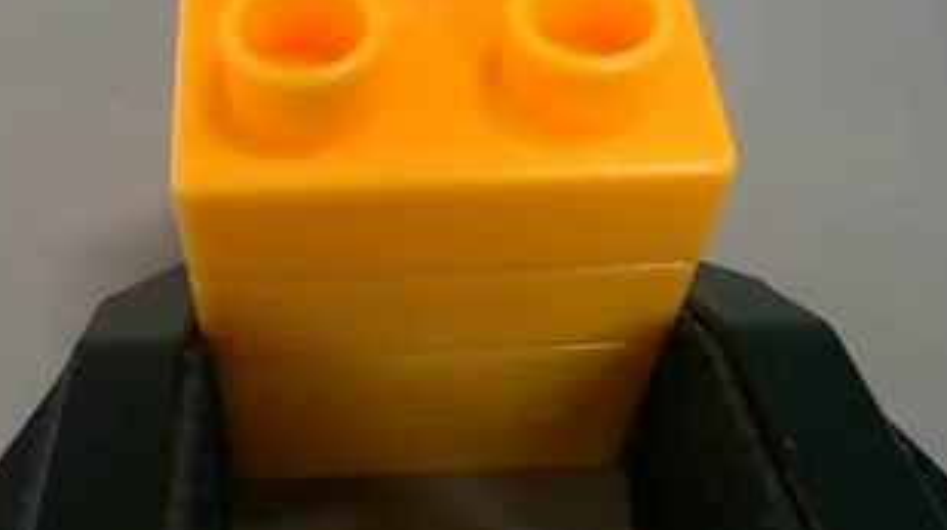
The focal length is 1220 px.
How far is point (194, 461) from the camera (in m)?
0.079
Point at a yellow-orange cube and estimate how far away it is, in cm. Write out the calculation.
Location: (445, 111)
Edge pixels: (174, 146), (725, 118)
Size in the image = sqrt((725 - 174)^2 + (146 - 118)^2) = 552 px
True size ≈ 3.3 cm
Depth = focal length * true size / size in the image = 1220 * 3.3 / 552 = 7.3 cm
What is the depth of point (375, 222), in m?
0.074
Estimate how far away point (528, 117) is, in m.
0.074
